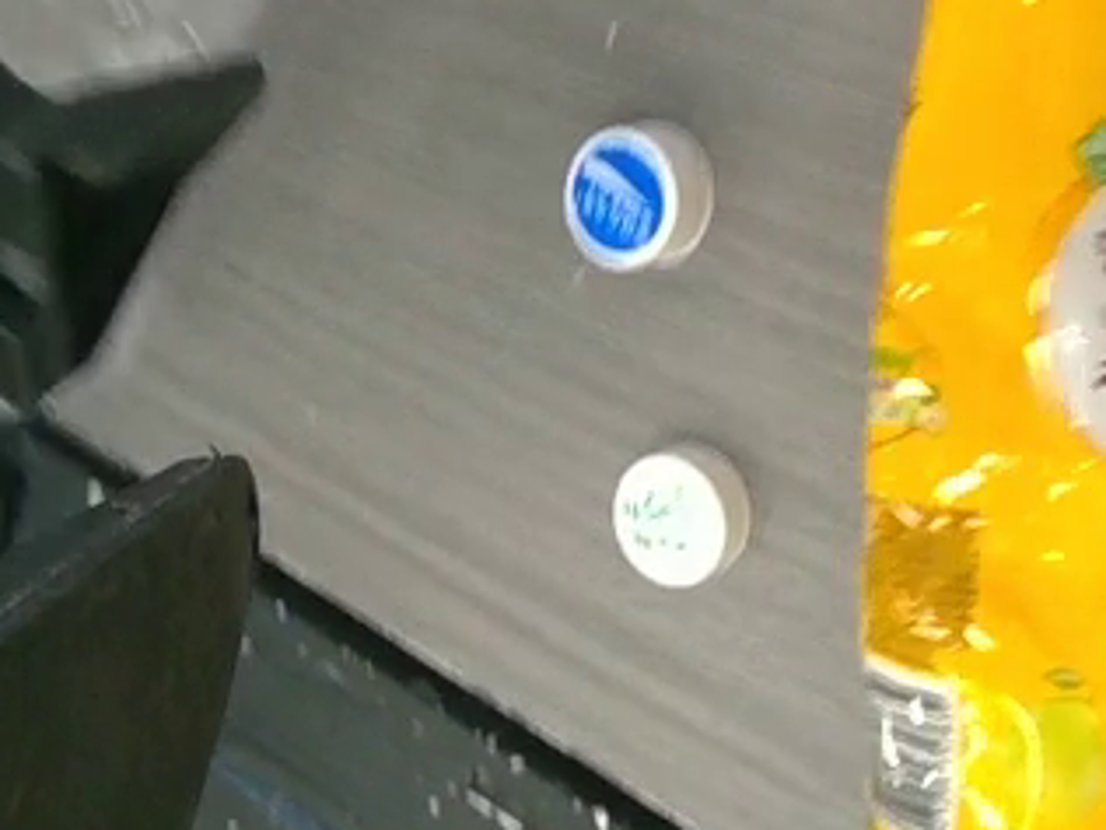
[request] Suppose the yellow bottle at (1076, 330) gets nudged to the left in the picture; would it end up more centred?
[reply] yes
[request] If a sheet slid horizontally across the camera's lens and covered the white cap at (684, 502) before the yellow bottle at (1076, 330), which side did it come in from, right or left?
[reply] left
